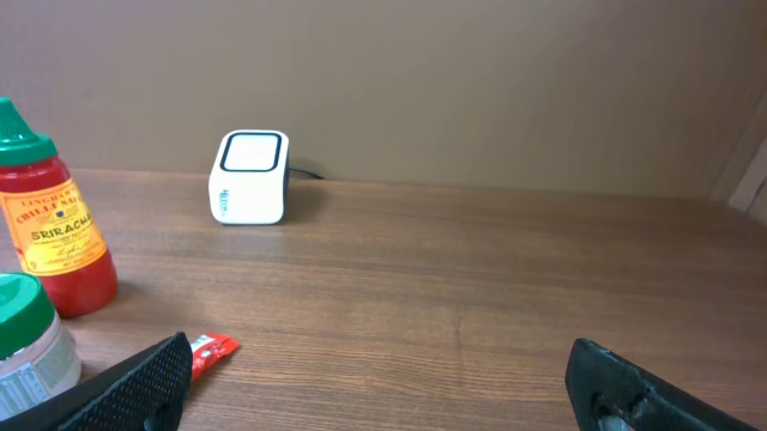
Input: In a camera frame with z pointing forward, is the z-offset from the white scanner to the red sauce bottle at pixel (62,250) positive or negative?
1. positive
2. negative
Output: 2. negative
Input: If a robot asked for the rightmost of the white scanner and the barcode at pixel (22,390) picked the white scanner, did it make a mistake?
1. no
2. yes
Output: 1. no
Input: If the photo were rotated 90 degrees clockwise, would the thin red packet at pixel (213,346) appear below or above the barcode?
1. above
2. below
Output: 2. below
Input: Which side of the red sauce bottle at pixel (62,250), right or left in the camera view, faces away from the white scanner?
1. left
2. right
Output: 1. left
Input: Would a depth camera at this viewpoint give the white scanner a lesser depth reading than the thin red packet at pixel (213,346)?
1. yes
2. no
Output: 2. no
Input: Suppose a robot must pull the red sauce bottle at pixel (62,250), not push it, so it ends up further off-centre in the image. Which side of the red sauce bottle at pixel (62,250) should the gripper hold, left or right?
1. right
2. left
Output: 2. left
